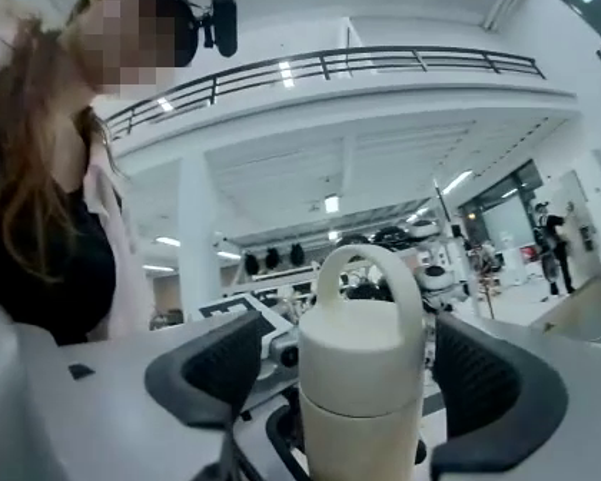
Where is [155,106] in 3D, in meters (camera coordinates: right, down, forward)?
(-2.083, -1.717, 2.436)

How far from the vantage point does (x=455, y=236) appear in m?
1.488

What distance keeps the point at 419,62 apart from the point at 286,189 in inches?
108.27

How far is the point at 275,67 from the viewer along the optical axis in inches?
89.50

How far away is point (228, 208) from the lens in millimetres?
3767

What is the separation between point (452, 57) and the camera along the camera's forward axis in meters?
1.870

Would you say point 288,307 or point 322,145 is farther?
point 322,145

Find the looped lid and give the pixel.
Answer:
(351,344)

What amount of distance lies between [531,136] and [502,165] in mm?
1008

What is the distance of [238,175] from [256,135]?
112.5cm

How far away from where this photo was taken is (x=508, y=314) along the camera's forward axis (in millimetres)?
2370

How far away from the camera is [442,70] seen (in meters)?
1.909

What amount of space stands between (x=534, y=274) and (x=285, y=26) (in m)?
6.805

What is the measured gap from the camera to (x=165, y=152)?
77.78 inches

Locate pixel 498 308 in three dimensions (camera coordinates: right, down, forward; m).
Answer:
(3.296, 1.327, 2.747)

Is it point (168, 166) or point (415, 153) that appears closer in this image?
point (168, 166)

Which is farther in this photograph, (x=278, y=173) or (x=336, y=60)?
(x=278, y=173)

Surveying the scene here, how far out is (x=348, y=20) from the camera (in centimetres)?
244.0
